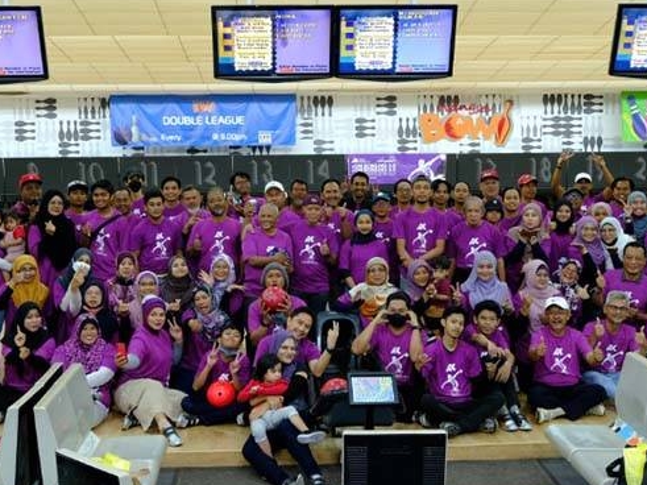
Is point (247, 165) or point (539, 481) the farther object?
point (247, 165)

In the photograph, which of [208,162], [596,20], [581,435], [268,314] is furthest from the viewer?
[208,162]

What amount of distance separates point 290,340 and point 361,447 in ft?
5.04

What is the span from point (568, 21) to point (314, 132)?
17.4 feet

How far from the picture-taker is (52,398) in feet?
11.6

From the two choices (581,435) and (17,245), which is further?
(17,245)

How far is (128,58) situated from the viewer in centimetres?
1137

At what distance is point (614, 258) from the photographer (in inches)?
244

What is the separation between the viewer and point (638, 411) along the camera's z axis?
13.4ft

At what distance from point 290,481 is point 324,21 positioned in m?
2.88

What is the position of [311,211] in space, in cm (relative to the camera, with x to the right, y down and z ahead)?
(-9, -23, 603)

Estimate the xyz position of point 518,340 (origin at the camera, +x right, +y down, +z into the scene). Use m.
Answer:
(1.31, 0.66, 5.56)

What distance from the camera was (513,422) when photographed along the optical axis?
5033 mm

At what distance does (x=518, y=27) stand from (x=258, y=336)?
613 centimetres

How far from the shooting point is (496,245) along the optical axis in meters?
6.12

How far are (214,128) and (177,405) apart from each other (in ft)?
28.1

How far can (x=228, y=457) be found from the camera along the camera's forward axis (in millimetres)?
4691

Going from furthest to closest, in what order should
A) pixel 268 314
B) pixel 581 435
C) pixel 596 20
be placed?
pixel 596 20
pixel 268 314
pixel 581 435

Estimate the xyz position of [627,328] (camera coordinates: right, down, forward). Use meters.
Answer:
(1.94, 0.55, 5.28)

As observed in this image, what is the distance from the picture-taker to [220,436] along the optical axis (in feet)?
16.0

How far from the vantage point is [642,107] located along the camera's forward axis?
548 inches

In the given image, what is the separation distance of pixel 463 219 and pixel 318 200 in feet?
3.81

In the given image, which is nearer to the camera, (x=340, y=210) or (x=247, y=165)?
(x=340, y=210)
